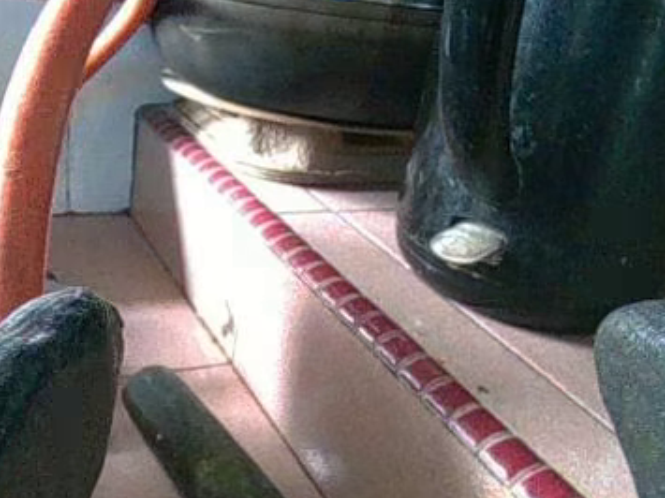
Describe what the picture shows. A sunlit pink-tiled step with a dark red striped edge has a black kettle-like object and a dark rounded vessel with a shiny base on it, with an orange curved object at the left and dark gripper fingers at the lower edges.
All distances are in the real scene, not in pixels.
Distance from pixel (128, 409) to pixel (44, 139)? approx. 228 mm
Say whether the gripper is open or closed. It is open.
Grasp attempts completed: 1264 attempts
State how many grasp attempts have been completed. 1264 grasp attempts have been completed.
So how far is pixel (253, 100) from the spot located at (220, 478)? approx. 232 mm
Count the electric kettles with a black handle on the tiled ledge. There is one black kettle-like object on the ledge.
